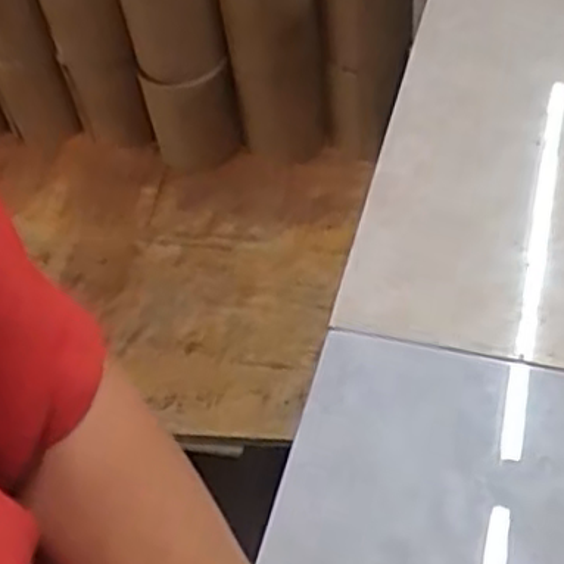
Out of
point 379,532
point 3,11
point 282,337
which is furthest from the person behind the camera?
point 3,11

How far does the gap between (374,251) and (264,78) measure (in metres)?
0.398

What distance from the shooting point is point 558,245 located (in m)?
0.478

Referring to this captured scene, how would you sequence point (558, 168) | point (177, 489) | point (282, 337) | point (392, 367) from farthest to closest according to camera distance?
1. point (282, 337)
2. point (558, 168)
3. point (392, 367)
4. point (177, 489)

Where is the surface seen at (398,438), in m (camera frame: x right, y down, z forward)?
(0.055, 0.074, 0.413)

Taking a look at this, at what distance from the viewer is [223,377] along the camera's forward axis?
0.764m

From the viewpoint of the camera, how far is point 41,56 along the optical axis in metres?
0.886

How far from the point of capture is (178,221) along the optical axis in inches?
34.17

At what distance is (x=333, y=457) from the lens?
409 mm

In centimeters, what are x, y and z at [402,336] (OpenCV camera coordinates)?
(6.2, 2.8, 45.1)

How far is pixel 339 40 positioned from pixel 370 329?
421mm

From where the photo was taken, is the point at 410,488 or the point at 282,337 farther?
the point at 282,337

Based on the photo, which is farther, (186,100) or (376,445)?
(186,100)

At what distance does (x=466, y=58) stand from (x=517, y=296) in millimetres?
206

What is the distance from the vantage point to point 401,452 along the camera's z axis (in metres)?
0.407

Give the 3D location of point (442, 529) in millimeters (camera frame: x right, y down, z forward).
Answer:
(71, 110, 382)

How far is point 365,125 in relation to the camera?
2.777ft

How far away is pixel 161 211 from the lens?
88.6 centimetres

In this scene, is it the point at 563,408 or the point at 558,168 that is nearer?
the point at 563,408

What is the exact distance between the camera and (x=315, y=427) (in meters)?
0.418

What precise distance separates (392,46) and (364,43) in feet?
0.100

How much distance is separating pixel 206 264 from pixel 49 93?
0.823 ft

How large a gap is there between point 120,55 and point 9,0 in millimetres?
111
